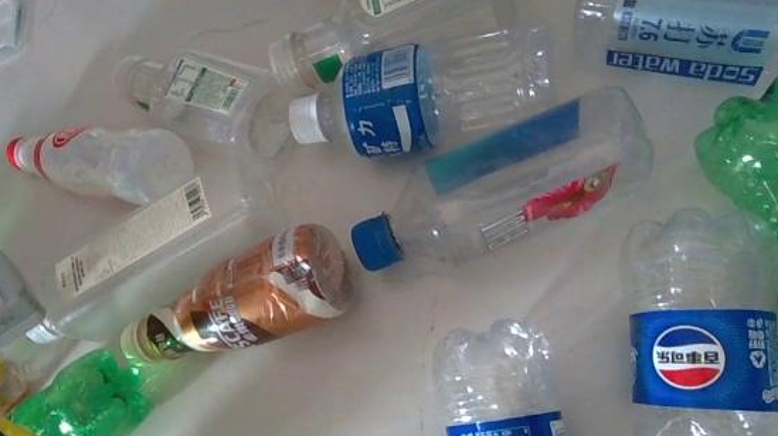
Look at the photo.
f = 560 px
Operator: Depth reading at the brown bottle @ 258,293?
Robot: 31.6 cm
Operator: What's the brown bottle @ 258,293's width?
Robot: 5.3 cm
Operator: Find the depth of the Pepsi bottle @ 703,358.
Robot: 22.9 cm
